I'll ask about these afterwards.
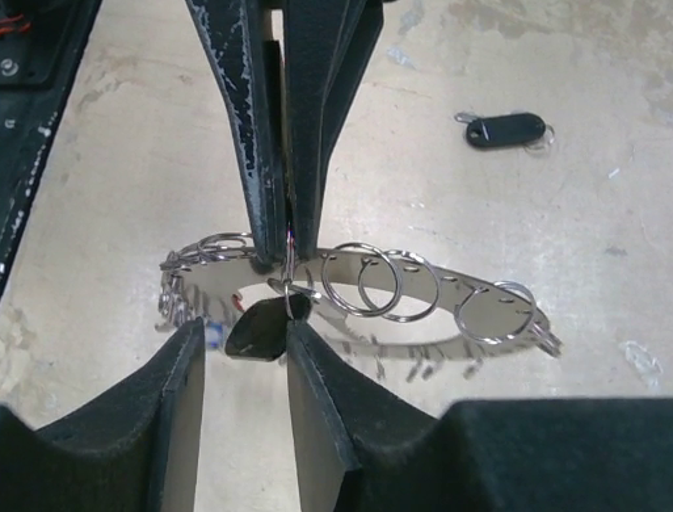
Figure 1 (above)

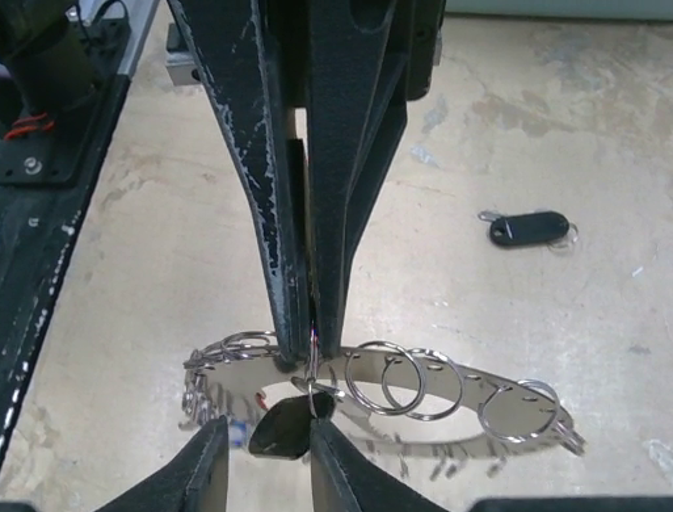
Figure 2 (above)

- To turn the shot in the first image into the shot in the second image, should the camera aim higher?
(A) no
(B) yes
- B
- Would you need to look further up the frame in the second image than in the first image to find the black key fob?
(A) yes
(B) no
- B
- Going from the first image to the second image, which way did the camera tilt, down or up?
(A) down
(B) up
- B
